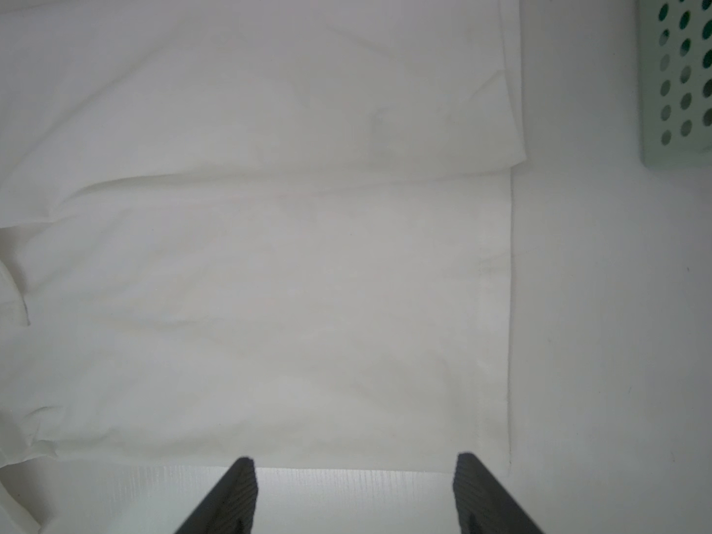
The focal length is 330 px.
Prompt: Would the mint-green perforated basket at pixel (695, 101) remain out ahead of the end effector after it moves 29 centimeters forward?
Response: No.

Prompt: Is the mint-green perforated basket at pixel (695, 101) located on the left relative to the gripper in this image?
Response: No.

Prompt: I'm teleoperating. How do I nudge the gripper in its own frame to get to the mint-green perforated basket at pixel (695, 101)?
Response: 19.8 centimeters to the right, then 9.4 centimeters up, then 15.5 centimeters forward.

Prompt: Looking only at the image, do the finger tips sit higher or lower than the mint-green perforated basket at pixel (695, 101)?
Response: Lower.

